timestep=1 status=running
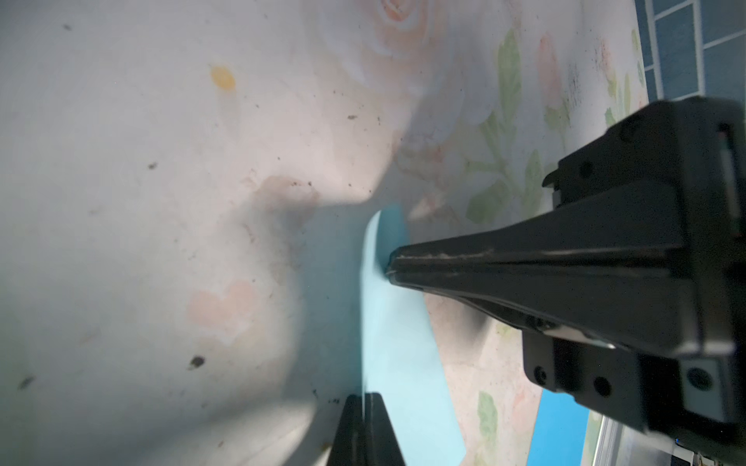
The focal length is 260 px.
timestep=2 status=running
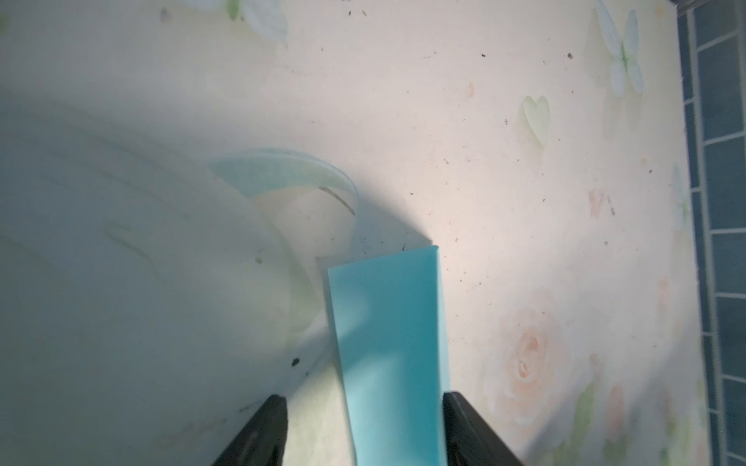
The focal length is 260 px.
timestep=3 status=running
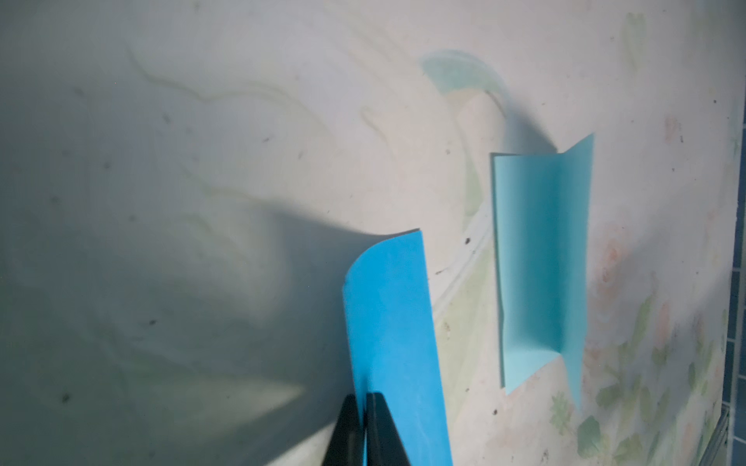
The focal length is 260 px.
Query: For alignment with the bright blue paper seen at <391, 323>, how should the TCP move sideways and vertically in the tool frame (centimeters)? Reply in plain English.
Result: 1cm to the right and 2cm up.
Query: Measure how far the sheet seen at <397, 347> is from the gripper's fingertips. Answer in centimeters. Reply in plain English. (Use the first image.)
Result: roughly 2cm
